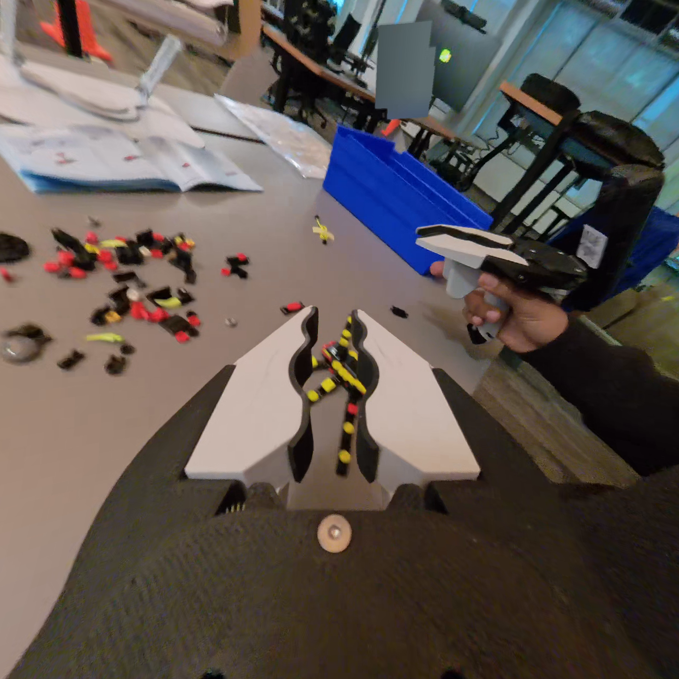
[request] Is the spot at <319, 488> more than 45cm from where the picture was taken? Answer in JSON.
[reply] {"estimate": false}
[request] Looking at this photo, is the spot at <460, 105> or the spot at <51, 569> farther from where the picture was taken? Answer in JSON.
[reply] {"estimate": "spot at <460, 105>"}
[request] Roughly how much farther back than the spot at <411, 440> is the spot at <8, 434>, in centimeters? Answer in JSON.
[reply] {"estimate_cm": 7.7}
[request] distance from camera to the spot at <320, 448>, in centimeters? Answer in JSON.
[reply] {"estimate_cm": 21.8}
[request] Distance of the spot at <319, 488> relative to the spot at <411, 440>, in centimeters? Answer in JSON.
[reply] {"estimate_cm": 15.4}
[request] Calculate the distance from the spot at <105, 23> to the spot at <460, 105>. (in centimeters) Answer in JSON.
[reply] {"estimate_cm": 492.1}
[request] depth of the spot at <105, 23>
(in centimeters) Answer in JSON.
[reply] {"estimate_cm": 268.7}
